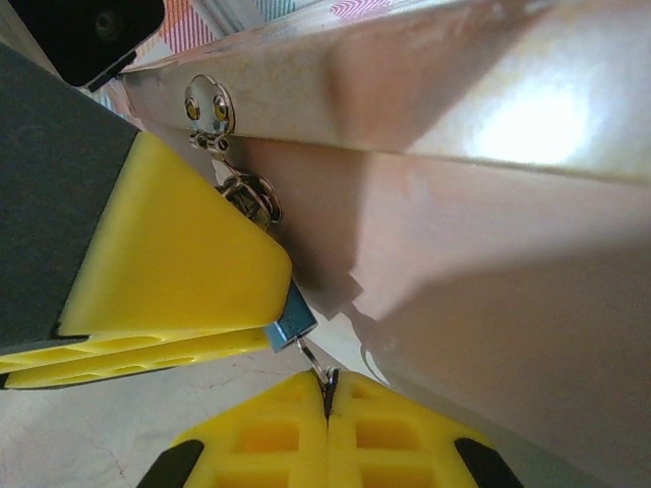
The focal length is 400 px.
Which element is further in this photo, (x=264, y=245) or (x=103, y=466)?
(x=103, y=466)

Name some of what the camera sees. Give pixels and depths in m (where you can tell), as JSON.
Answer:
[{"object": "key", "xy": [319, 366]}, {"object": "padlock", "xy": [291, 321], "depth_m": 0.089}, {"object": "pink illustrated tin", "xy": [478, 203]}, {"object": "silvery clasp", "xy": [247, 196], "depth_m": 0.101}]

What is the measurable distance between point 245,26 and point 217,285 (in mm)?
774

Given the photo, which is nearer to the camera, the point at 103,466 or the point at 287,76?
the point at 287,76

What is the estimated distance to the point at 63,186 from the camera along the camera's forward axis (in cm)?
6.0

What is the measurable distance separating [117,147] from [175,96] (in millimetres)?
48

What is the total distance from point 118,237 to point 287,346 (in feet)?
0.161

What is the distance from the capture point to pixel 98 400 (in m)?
0.282

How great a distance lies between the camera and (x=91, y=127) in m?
0.063

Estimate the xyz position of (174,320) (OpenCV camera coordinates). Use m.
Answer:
(-0.024, 0.012, 0.064)

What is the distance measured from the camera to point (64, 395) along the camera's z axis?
309 millimetres

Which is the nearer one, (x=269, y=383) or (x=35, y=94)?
(x=35, y=94)

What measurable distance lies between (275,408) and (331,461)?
0.061ft

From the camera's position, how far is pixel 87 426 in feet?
0.889

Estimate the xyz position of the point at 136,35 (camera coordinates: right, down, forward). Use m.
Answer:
(-0.061, -0.070, 0.131)

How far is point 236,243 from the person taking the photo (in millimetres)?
75

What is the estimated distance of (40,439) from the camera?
292 millimetres

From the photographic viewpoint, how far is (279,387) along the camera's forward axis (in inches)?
3.23
